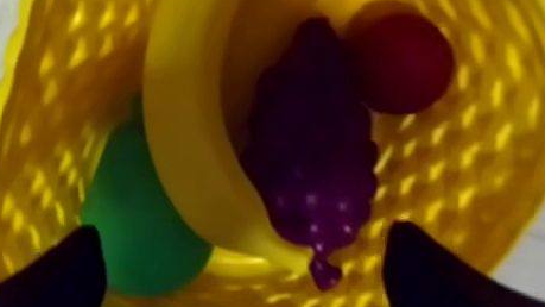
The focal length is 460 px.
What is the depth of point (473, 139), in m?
0.18
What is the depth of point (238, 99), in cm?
21.6
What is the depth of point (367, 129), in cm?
19.7
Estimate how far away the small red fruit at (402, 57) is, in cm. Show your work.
Actual span ≈ 4.4 cm
Edges: (387, 13), (420, 110)
Span in the image = √((420 − 387)² + (110 − 13)²) = 102 px
Distance from the camera = focal length × actual span / span in the image = 460 × 4.4 / 102 = 19.8 cm
